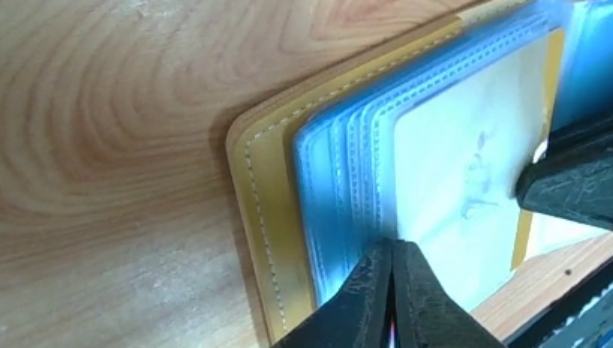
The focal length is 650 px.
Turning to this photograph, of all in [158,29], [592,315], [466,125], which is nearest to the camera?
[158,29]

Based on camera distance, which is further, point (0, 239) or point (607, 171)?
point (607, 171)

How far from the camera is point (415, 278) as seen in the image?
0.112 meters

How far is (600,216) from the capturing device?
171mm

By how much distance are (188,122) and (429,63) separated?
0.051 metres

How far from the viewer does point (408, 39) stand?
0.130 metres

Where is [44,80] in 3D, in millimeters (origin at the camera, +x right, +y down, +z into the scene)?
(-35, -13, 94)

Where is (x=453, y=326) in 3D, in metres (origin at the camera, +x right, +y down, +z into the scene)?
(0.021, 0.022, 0.091)

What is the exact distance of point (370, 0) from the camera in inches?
4.74

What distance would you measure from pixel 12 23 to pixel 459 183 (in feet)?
0.335

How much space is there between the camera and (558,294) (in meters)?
0.277

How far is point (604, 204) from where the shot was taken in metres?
0.168

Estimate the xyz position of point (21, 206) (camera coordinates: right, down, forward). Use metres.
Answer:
(-0.042, 0.005, 0.102)

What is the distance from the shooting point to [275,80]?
0.117 meters

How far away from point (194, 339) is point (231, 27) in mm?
70

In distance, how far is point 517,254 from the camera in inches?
7.64

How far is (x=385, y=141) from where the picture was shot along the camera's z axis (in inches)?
5.12

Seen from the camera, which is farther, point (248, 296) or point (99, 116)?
point (248, 296)

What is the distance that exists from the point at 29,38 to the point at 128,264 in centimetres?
4.6

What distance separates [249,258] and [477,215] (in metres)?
0.063

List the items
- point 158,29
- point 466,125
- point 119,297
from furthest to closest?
point 466,125 → point 119,297 → point 158,29

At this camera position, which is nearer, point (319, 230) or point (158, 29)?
point (158, 29)

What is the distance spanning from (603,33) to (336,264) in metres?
0.087
